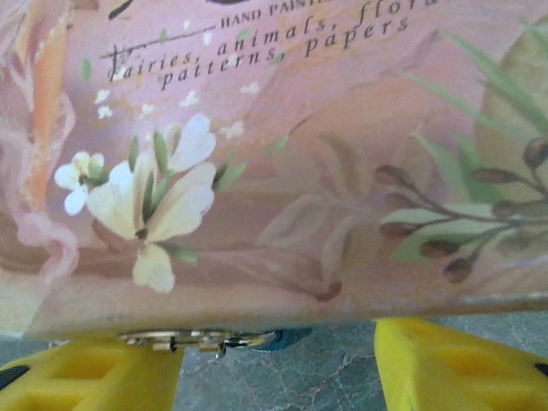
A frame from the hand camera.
If you measured straight from the surface at column 396, row 37 to the surface at column 388, row 360 with a ruler, what would you get? -> 2.9 inches
If you measured straight from the surface at column 121, row 20 to the surface at column 169, row 95 with a ruler, what would you get? -> 0.9 inches
If you measured straight from the surface at column 101, row 216 to the surface at column 111, row 209 with a ruler, what would you get? -> 0.1 inches
Distance of the surface at column 388, row 360 from the lens? -> 3.3 inches
Find the distance between the surface at column 499, row 339 and the camera. -> 4.5 inches
depth from camera for the surface at column 101, row 216 -> 2.5 inches
